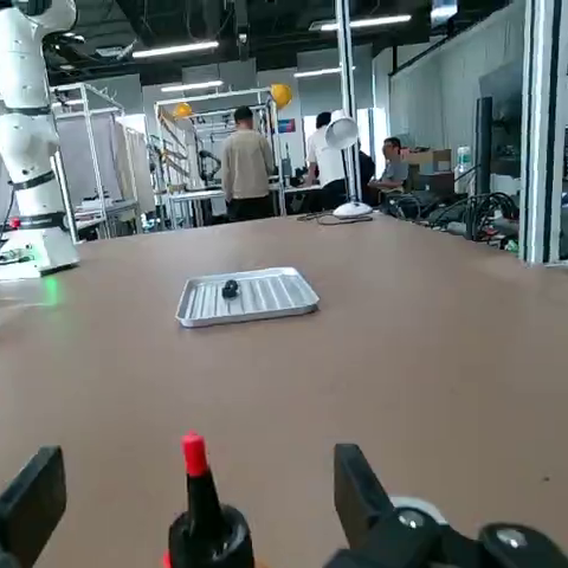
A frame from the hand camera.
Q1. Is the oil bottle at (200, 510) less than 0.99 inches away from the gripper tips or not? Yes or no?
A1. No

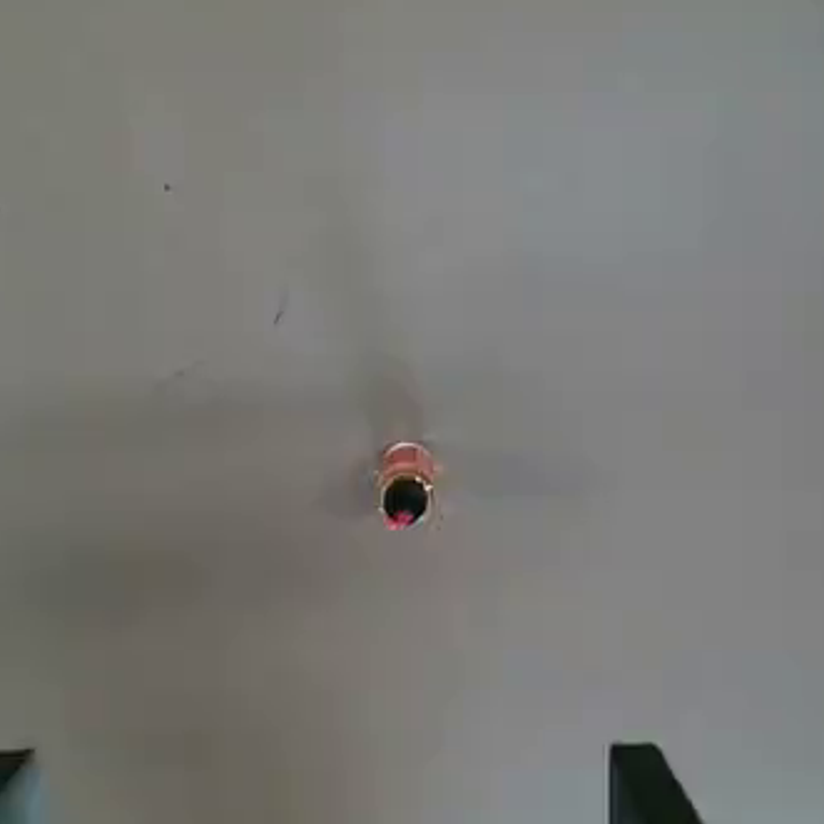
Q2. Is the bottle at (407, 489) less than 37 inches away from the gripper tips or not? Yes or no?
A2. Yes

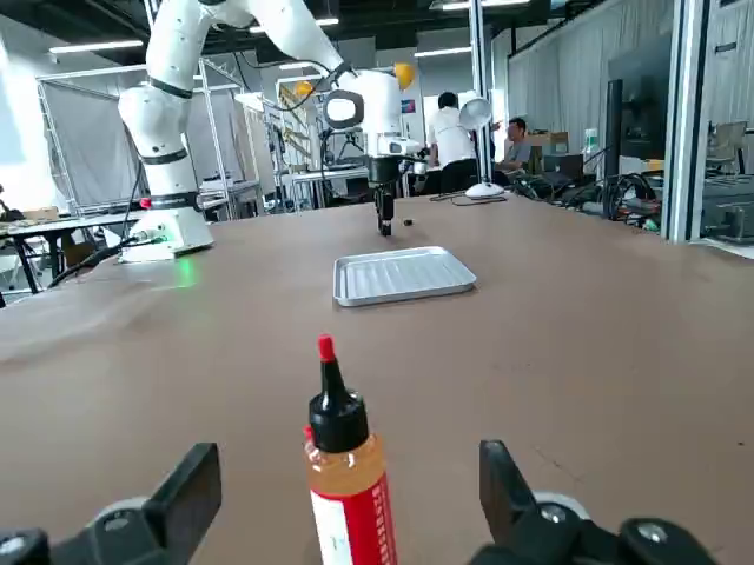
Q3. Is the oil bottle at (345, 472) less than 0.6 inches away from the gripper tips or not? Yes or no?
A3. No

